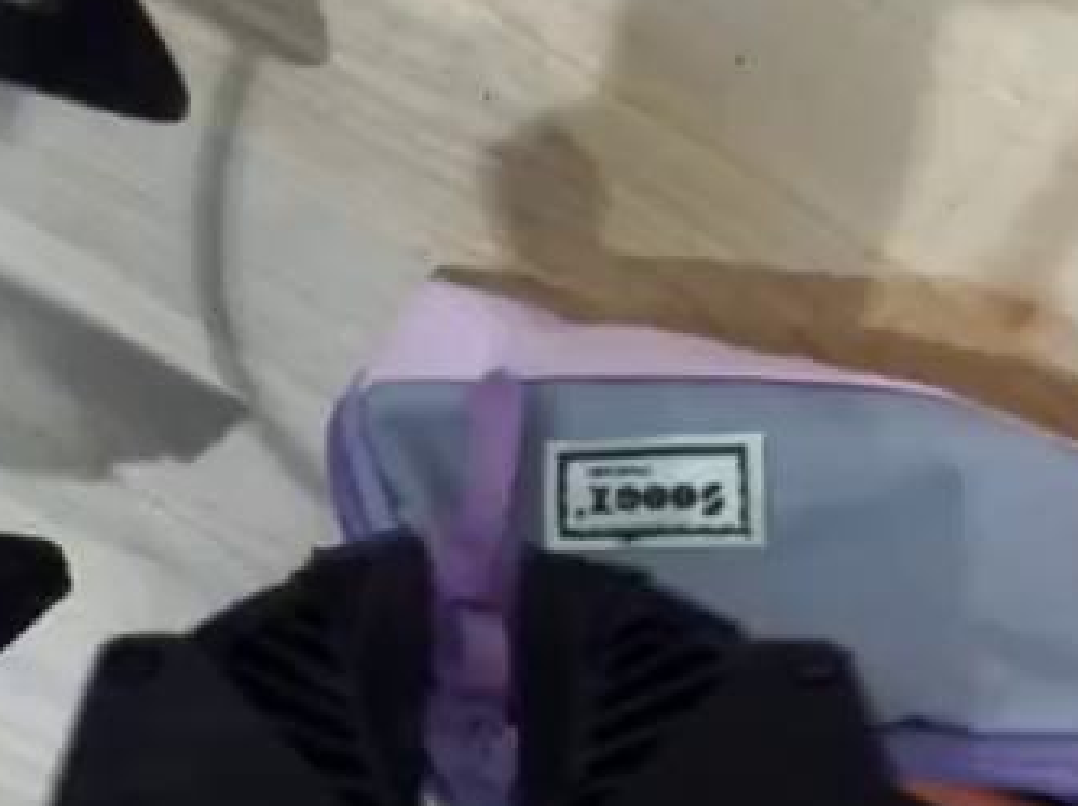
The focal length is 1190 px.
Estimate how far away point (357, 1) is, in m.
0.232
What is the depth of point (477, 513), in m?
0.219
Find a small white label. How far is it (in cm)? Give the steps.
Position in the image: (668, 490)
Opposite edges: (544, 494), (761, 489)
Apparent span = sqrt((761 - 544)^2 + (494 - 489)^2) = 217 px
Real span: about 4.0 cm
Distance = focal length * real span / apparent span = 1190 * 4.0 / 217 = 21.9 cm
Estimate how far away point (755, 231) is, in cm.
24.0
